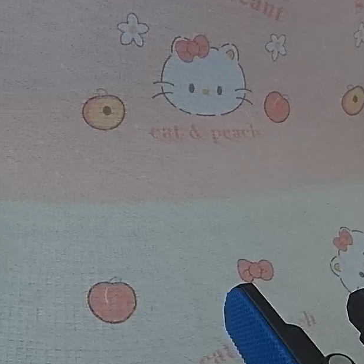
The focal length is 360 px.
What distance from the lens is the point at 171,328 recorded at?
367 millimetres

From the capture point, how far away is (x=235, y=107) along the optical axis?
0.651 meters

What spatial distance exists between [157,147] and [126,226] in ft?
0.526

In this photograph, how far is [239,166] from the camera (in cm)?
57.3

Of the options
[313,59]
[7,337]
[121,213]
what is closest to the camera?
[7,337]

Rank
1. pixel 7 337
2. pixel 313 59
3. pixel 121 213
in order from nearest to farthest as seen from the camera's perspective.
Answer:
1. pixel 7 337
2. pixel 121 213
3. pixel 313 59

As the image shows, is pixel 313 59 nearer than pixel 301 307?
No

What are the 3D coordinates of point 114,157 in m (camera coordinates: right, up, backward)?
(-0.099, 0.037, -0.535)

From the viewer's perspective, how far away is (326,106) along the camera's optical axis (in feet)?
2.311

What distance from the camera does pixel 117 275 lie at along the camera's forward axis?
40.0cm

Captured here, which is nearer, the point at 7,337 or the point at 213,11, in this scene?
the point at 7,337

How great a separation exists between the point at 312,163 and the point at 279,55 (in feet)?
0.685

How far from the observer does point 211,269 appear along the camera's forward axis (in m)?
0.430

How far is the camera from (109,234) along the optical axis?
0.437 m

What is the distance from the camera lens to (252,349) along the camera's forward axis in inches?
3.97

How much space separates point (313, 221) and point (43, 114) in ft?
1.463

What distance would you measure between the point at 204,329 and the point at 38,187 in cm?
28.6

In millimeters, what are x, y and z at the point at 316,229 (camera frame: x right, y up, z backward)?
(203, -67, -510)

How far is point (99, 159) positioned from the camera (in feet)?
1.723

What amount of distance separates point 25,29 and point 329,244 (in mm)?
560

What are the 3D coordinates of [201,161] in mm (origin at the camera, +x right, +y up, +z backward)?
(30, 31, -564)

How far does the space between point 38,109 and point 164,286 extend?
340 millimetres
